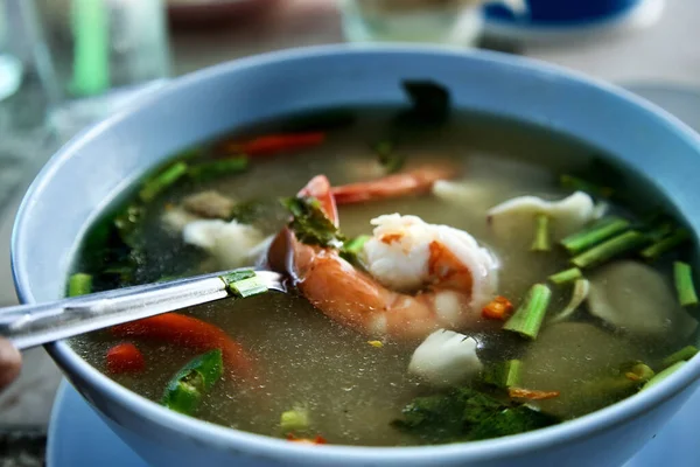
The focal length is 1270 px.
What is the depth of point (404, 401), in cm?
28.4
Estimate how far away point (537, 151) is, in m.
0.376
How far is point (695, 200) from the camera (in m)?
0.331
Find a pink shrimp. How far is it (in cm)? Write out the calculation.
Pixel: (410, 283)
Opposite edges: (270, 257), (494, 290)
Span in pixels = √((494 − 270)² + (290 − 257)²) = 226 px
Real span ≈ 5.6 cm
Distance = focal length × real span / span in pixels = 1270 × 5.6 / 226 = 31.5 cm
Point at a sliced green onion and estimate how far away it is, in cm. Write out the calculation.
Pixel: (610, 249)
Opposite edges: (573, 264), (645, 236)
Span in pixels = √((645 − 573)² + (264 − 236)²) = 77 px
Real span ≈ 2.0 cm
Distance = focal length × real span / span in pixels = 1270 × 2.0 / 77 = 33.0 cm
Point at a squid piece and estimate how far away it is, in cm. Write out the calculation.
Pixel: (446, 359)
Opposite edges: (408, 364), (477, 355)
Span in pixels = √((477 − 408)² + (364 − 355)²) = 70 px
Real span ≈ 1.6 cm
Distance = focal length × real span / span in pixels = 1270 × 1.6 / 70 = 29.0 cm
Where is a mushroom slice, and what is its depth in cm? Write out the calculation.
Pixel: (637, 300)
Opposite edges: (590, 278), (694, 328)
Span in pixels = √((694 − 590)² + (328 − 278)²) = 115 px
Real span ≈ 2.9 cm
Distance = focal length × real span / span in pixels = 1270 × 2.9 / 115 = 32.0 cm
